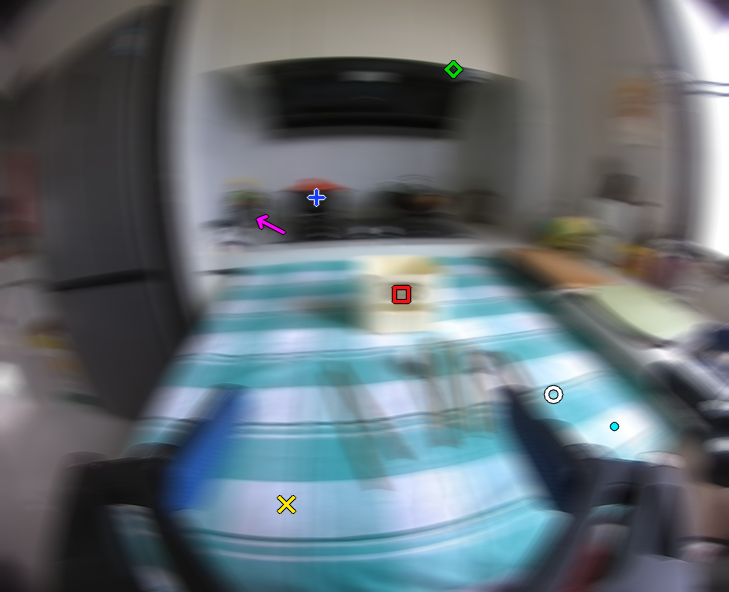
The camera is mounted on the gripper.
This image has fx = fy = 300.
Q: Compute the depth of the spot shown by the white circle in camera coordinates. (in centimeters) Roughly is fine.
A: 40
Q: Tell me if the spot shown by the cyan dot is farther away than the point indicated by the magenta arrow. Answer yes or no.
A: no
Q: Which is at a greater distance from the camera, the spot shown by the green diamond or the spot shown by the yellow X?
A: spot shown by the green diamond
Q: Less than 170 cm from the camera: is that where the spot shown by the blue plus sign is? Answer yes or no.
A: yes
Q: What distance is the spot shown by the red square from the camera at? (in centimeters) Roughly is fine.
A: 56
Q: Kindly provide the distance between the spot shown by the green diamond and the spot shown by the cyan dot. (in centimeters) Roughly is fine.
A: 129
